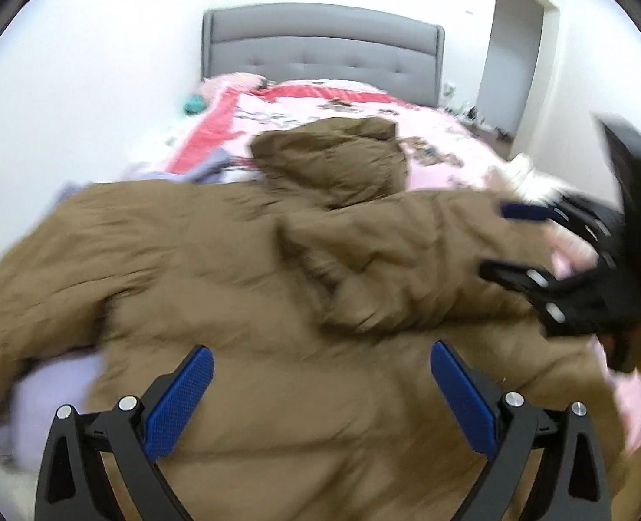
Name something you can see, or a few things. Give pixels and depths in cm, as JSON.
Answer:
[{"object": "brown quilted puffer jacket", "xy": [284, 285], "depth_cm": 22.6}, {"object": "grey upholstered headboard", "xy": [322, 42], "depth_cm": 119.7}, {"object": "folded-in sleeve", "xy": [414, 258], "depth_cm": 21.5}, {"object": "pink patterned bedspread", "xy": [370, 107], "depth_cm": 104.0}]

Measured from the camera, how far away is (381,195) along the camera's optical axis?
38.3 cm

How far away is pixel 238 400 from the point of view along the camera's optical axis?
5.47 inches

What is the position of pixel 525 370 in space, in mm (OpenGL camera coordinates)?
(210, -110, -195)

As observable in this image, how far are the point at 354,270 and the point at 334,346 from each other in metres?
0.064

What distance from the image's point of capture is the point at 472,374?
3.06 inches

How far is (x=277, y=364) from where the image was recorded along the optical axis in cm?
17.2

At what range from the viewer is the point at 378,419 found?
16.8 centimetres

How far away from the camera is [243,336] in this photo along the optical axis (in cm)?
17.4

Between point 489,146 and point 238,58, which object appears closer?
point 238,58

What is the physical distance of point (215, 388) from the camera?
139mm

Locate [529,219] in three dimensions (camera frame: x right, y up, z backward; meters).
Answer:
(0.186, 0.039, -0.181)

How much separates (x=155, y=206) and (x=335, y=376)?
0.218m

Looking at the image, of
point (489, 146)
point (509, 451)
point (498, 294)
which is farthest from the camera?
point (489, 146)

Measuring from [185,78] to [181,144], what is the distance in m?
0.810

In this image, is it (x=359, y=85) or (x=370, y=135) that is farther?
(x=359, y=85)

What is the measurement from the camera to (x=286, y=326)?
0.196m

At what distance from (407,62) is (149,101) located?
1498mm
